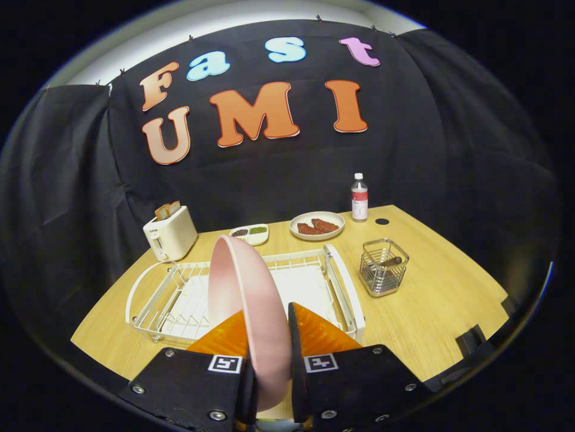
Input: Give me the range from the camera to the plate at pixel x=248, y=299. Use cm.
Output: approximately 8.9 centimeters
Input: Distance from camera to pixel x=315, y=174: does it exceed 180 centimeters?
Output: no
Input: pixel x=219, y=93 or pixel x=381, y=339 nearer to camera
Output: pixel x=381, y=339
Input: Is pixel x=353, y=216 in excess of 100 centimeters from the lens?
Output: no
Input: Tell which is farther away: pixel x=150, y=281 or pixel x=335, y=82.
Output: pixel x=335, y=82
